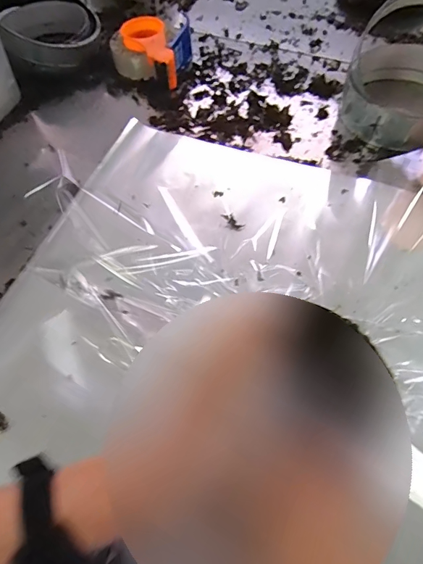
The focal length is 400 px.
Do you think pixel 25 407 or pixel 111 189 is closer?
pixel 25 407

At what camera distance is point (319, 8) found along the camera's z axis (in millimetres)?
841

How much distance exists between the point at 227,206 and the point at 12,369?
32.9 centimetres

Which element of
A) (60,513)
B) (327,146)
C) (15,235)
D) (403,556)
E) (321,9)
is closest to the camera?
(60,513)

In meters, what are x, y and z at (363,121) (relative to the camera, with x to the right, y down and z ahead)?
(0.232, -0.245, 0.618)

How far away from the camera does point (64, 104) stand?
28.84 inches

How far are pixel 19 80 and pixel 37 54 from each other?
5.7 centimetres

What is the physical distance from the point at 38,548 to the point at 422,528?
13.75 inches

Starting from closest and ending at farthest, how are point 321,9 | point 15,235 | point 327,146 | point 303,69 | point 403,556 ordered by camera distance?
point 403,556
point 15,235
point 327,146
point 303,69
point 321,9

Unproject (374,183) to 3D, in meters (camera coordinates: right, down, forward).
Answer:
(0.236, -0.142, 0.583)

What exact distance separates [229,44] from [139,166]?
38.3 cm

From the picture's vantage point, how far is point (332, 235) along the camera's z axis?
20.54 inches

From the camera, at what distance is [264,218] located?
541mm

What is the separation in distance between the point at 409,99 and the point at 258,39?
1.057 ft

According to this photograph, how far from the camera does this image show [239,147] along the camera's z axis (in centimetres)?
64.1

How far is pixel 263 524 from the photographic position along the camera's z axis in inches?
14.56

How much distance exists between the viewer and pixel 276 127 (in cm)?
65.8

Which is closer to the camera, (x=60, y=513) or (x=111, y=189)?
(x=60, y=513)

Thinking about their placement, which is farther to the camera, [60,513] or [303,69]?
[303,69]

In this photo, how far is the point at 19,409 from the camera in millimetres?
423

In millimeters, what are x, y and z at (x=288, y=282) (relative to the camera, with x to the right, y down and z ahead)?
(76, 0, 397)

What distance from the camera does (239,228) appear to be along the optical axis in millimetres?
534

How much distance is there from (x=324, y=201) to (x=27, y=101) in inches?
22.56
